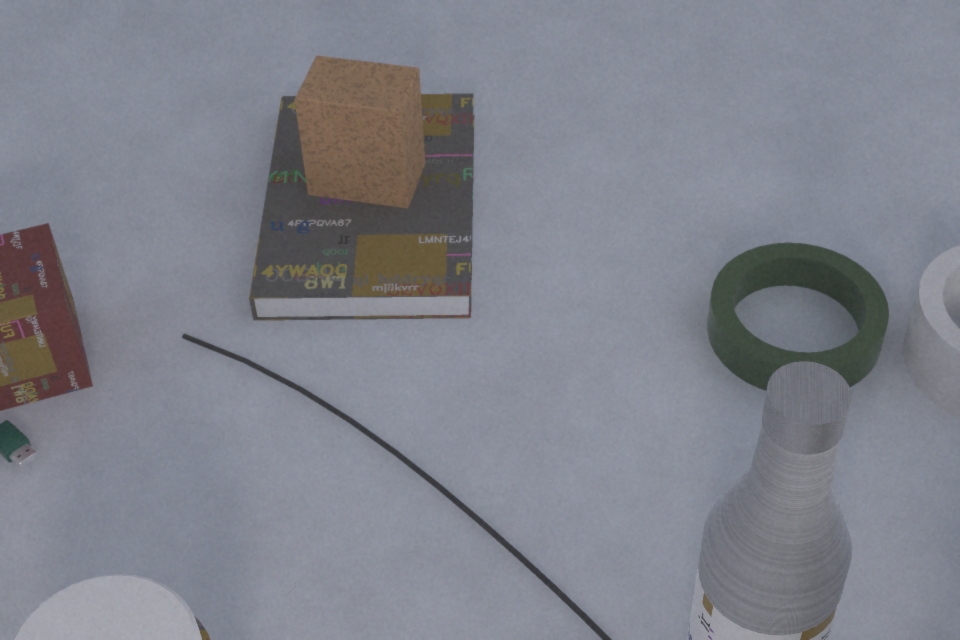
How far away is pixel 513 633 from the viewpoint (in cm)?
72.8

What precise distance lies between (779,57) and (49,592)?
617 millimetres

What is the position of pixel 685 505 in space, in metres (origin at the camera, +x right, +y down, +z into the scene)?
(0.109, 0.098, 0.779)

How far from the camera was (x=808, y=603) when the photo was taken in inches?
22.77

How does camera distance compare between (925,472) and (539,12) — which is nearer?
(925,472)

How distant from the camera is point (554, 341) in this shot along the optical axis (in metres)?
0.862

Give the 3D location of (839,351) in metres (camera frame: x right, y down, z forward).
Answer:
(0.201, 0.018, 0.819)

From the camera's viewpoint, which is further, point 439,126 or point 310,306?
point 439,126

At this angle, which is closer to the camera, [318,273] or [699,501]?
[699,501]

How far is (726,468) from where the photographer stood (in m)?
0.795

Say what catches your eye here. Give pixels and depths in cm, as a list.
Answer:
- box [361, 130]: 87.5 cm
- plug [15, 445]: 80.5 cm

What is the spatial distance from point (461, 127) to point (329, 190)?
0.107m

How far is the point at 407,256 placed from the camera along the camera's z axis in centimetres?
88.5

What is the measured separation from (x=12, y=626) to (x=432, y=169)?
1.251ft

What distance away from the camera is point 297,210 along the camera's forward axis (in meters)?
0.916

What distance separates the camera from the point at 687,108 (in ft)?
3.305

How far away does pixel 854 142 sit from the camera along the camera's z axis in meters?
0.979

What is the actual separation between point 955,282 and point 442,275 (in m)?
0.296
